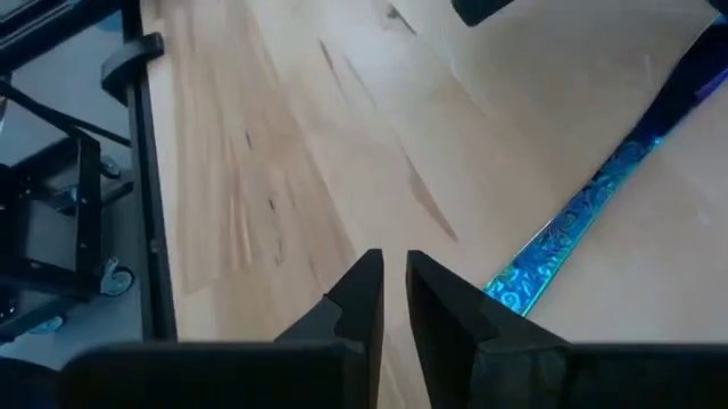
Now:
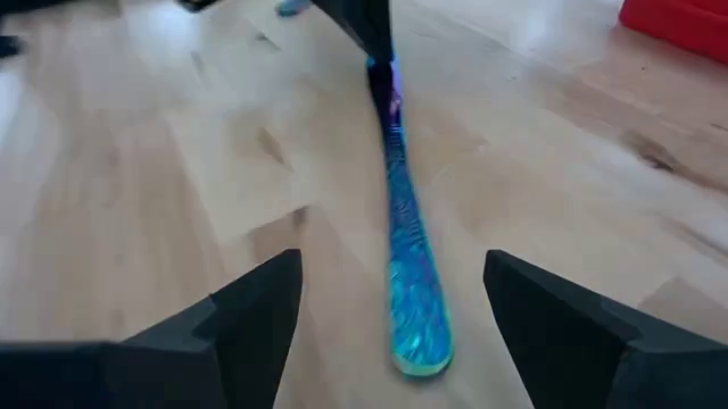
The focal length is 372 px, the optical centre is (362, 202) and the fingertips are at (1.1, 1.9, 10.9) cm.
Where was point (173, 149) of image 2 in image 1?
[319, 184]
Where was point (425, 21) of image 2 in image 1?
out of view
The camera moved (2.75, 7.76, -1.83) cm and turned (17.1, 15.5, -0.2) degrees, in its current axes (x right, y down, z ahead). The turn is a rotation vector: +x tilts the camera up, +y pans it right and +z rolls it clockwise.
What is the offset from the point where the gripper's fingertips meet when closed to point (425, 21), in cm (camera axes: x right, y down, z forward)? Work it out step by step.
Same point in image 1: out of view, so can't triangulate
Depth by eye ≈ 28.6 cm
Right of the camera ≈ 4.9 cm
Down from the camera ≈ -14.1 cm
From the fingertips = (right, down, depth) - fingertips = (4.9, -14.1, 28.6) - (1.1, 1.9, 10.9) = (3.8, -16.0, 17.7) cm
Would the fingertips close on that exact spot? no
